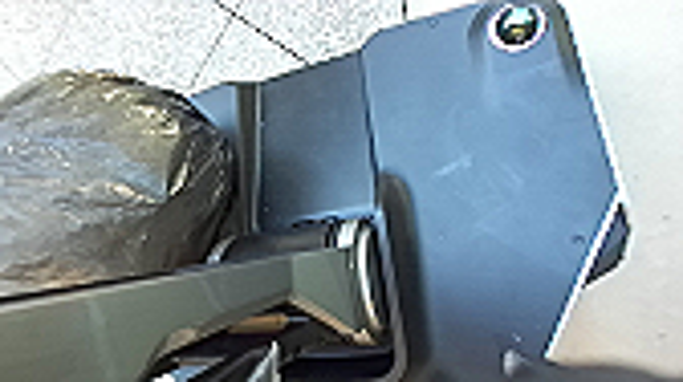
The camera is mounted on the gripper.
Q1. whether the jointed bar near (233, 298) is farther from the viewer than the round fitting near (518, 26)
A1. No.

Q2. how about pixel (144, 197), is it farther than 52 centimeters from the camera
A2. No.

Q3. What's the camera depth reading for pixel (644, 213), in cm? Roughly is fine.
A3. 57 centimeters.

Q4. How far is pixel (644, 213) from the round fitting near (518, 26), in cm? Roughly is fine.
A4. 39 centimeters.

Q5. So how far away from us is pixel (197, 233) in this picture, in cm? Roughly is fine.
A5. 40 centimeters.

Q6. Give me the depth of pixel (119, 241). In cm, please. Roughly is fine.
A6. 34 centimeters.

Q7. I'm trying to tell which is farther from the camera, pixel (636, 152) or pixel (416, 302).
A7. Pixel (636, 152).

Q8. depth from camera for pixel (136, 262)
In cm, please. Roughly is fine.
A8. 35 centimeters.

